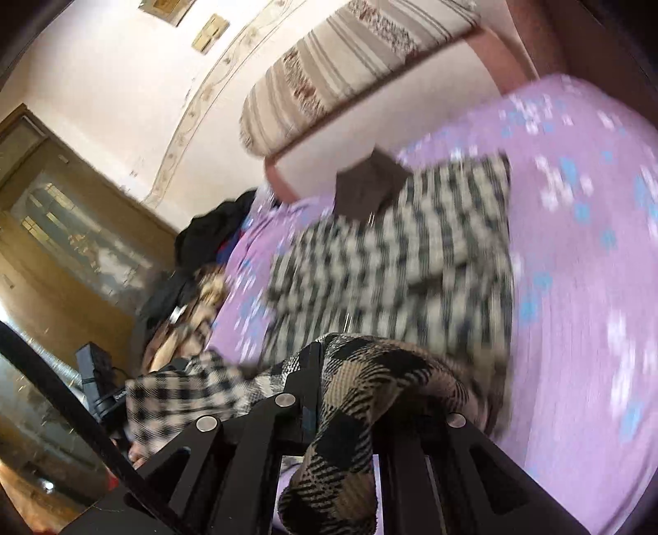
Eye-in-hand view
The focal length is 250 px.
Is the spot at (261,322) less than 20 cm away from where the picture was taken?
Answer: Nope.
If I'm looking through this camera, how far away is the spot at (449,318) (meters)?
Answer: Approximately 0.202 m.
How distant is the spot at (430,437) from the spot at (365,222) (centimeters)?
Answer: 35.1 cm or so.
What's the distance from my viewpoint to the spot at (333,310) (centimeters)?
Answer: The depth is 32.3 cm.
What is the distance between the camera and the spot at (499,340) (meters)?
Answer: 0.159 m or so.
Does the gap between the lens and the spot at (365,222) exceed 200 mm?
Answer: Yep.
